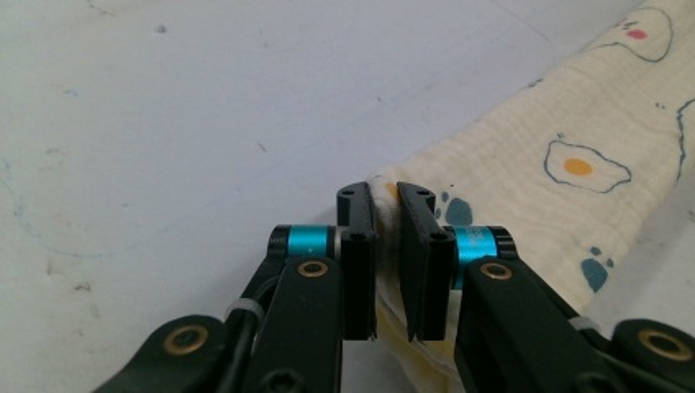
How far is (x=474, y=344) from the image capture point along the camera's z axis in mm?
68

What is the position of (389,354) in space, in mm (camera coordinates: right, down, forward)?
(13, 50, 113)

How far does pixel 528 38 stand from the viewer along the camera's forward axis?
224mm

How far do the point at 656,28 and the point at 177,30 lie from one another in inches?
10.66

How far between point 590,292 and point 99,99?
0.22m

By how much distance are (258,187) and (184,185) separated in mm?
30

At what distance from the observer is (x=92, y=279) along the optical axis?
0.411 ft

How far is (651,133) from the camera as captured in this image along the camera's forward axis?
167 millimetres

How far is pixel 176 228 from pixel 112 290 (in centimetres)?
3.0

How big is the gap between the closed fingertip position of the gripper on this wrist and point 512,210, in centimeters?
5.1

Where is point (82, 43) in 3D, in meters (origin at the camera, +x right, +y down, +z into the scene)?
(-0.140, -0.081, 0.186)

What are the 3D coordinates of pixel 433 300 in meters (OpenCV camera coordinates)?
(0.019, 0.023, 0.079)

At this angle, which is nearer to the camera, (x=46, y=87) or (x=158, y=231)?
(x=158, y=231)

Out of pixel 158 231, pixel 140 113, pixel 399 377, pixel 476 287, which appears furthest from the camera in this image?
pixel 140 113

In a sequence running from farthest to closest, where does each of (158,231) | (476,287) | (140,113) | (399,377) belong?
1. (140,113)
2. (158,231)
3. (399,377)
4. (476,287)

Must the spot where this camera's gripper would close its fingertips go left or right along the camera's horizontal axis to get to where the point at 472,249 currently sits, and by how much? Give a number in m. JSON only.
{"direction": "right", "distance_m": 0.019}

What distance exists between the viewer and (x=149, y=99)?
170mm

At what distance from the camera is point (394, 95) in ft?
0.61

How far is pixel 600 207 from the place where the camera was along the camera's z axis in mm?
134

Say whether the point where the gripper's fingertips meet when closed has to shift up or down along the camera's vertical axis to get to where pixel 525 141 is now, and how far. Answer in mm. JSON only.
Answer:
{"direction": "up", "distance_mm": 30}

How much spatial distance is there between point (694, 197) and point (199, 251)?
22.6cm

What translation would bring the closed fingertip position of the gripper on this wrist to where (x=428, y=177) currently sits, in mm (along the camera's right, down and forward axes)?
(20, -14, 16)

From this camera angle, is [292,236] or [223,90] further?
[223,90]

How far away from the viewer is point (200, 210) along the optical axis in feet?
0.47

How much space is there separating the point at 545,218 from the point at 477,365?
0.08 meters

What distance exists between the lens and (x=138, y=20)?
19.9 centimetres

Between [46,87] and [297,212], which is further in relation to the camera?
[46,87]
